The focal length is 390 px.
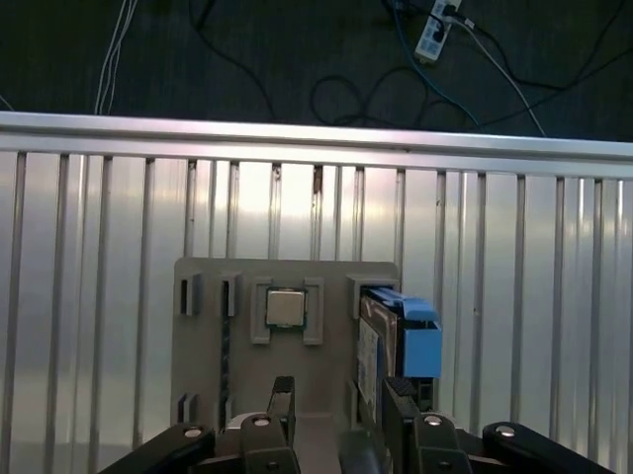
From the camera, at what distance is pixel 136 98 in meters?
1.211

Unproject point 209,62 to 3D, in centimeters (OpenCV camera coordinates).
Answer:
(-33.1, -56.5, 121.9)

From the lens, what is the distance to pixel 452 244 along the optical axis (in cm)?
37.9

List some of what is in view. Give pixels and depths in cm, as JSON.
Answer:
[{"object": "disk", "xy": [407, 339], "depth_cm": 21.3}]

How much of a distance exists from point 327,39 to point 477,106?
0.520m

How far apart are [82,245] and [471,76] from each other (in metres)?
1.257

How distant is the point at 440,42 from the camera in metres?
1.224

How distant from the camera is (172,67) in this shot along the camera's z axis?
1.217m

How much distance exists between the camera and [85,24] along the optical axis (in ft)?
3.997

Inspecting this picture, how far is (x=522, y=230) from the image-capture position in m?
0.385

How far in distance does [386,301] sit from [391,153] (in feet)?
0.592

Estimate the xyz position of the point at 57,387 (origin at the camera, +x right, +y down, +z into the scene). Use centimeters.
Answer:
(-23.9, 13.5, 36.0)

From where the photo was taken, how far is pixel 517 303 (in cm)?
38.2

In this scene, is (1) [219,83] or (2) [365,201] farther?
(1) [219,83]

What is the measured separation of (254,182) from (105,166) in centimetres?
14.3

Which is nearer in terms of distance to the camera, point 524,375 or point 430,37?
point 524,375

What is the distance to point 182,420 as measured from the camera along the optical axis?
33.6 centimetres

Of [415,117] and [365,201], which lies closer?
[365,201]
